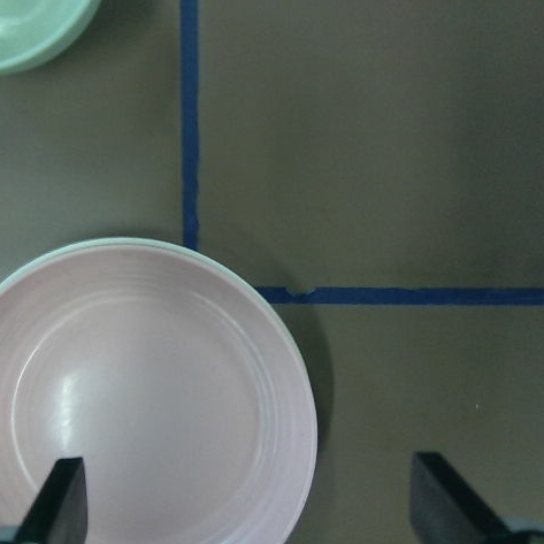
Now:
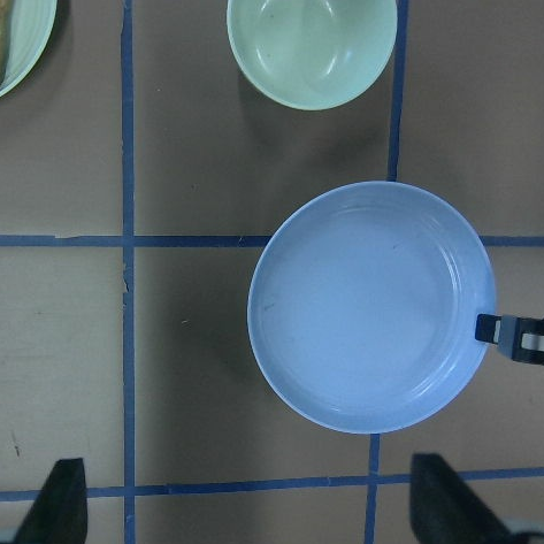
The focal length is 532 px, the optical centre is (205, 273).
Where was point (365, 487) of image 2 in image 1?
out of view
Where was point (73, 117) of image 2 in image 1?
out of view
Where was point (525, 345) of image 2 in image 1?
moved
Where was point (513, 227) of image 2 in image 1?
[409, 273]
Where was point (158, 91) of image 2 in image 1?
out of view
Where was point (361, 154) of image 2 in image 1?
[138, 155]
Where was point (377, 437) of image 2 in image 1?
out of view
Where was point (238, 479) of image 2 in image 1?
out of view
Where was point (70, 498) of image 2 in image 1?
on the gripper
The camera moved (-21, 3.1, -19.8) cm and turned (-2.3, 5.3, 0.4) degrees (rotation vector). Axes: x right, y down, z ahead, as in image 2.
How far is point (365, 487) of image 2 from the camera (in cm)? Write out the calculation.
In image 1: out of view, so can't triangulate
Depth ≈ 53.8 cm
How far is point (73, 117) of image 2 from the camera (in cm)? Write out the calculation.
In image 1: out of view, so can't triangulate
Depth ≈ 46.3 cm
